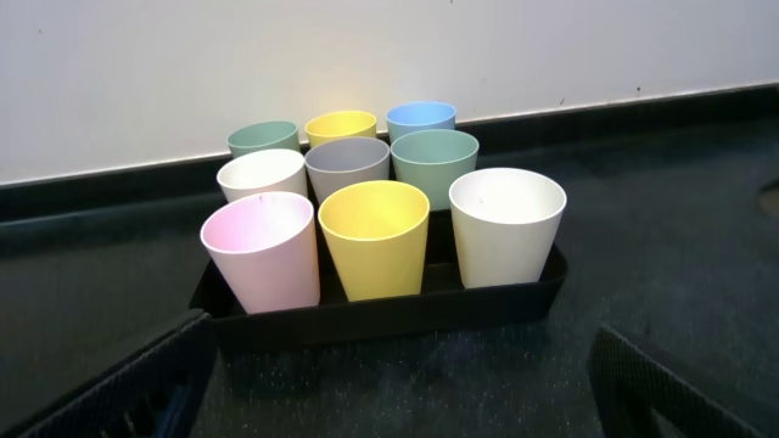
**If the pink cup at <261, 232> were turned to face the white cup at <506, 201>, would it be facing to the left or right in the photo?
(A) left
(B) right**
B

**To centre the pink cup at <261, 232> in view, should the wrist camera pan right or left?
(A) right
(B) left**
B

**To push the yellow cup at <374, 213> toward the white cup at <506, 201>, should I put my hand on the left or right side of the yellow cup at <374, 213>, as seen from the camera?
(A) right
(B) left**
B

